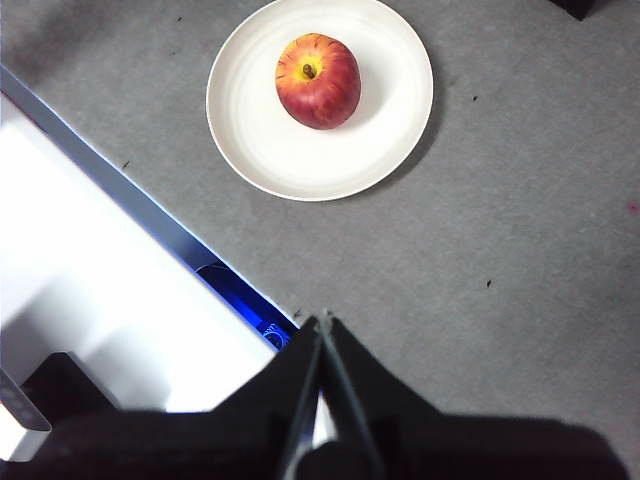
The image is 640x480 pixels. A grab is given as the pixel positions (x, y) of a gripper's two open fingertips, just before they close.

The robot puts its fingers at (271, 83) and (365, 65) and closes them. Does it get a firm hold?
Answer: Yes

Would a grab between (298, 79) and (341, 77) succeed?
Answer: No

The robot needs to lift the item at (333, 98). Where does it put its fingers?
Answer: [[269, 103], [371, 74]]

